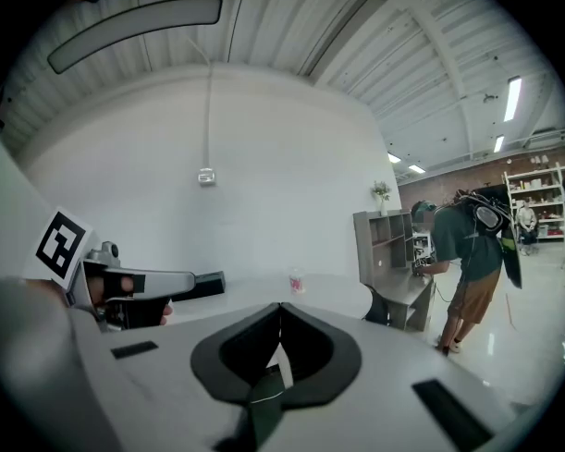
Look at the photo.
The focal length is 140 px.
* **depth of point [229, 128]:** 0.746 metres.
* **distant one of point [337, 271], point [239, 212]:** Point [337, 271].
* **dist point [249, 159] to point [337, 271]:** 0.948 metres.
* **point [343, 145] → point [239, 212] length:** 1.031 metres.
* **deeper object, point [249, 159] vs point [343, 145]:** Point [343, 145].
